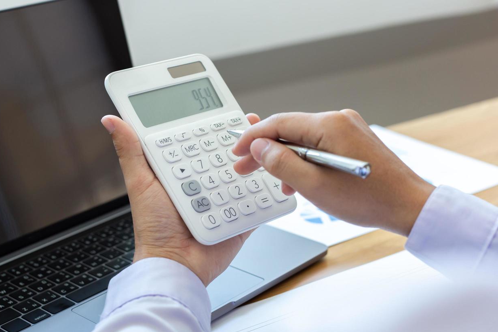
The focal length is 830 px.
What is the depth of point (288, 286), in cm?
73.0
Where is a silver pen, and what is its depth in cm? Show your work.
Location: (324, 158)
Endpoints: (227, 130), (369, 171)
Apparent span = sqrt((369 - 227)^2 + (171 - 130)^2) = 148 px
Physical span: about 10.3 cm
Depth = focal length * physical span / apparent span = 830 * 10.3 / 148 = 57.8 cm
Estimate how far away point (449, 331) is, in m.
0.43
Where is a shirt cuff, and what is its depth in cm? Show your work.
Location: (160, 286)
Endpoints: (111, 280), (208, 295)
Apparent span = sqrt((208 - 111)^2 + (295 - 280)^2) = 98 px
Physical span: about 7.2 cm
Depth = focal length * physical span / apparent span = 830 * 7.2 / 98 = 61.0 cm
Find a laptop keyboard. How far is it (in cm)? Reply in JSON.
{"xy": [39, 283], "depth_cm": 74.7}
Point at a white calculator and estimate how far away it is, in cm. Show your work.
Location: (195, 145)
Endpoints: (144, 64), (249, 229)
Apparent span = sqrt((249 - 144)^2 + (229 - 64)^2) = 196 px
Physical span: about 16.4 cm
Depth = focal length * physical span / apparent span = 830 * 16.4 / 196 = 69.4 cm
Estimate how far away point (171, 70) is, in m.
0.74
